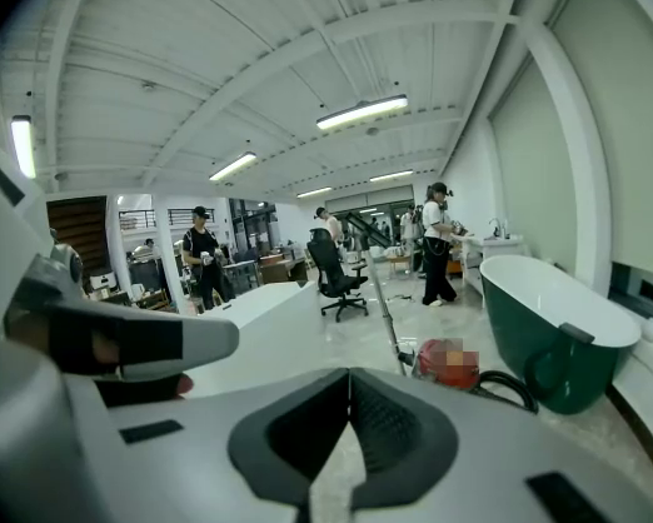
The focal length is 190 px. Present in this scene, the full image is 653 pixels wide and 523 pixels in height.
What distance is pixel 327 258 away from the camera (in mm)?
2196

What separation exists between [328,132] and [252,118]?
52.75 inches

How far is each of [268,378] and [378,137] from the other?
4261mm

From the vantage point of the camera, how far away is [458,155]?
329.3cm

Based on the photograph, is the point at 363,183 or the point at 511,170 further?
the point at 363,183

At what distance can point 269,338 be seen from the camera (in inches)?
52.53

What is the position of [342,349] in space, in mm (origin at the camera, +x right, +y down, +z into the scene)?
(131, 809, 1625)

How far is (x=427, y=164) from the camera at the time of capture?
4338mm

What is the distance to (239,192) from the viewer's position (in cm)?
481.8

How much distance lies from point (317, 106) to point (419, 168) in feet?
11.125

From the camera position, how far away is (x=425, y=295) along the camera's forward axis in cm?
221.6

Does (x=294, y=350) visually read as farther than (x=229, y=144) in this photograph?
No

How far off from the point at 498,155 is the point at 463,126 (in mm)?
1055

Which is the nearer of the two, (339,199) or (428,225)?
(428,225)

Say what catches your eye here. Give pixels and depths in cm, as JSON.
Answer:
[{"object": "wand", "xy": [390, 329], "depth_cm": 88.1}]

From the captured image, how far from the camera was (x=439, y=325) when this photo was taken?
1.634 metres

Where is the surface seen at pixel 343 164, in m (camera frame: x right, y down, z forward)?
(0.404, -2.600, 4.769)

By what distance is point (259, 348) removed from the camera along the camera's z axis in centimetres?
122.5
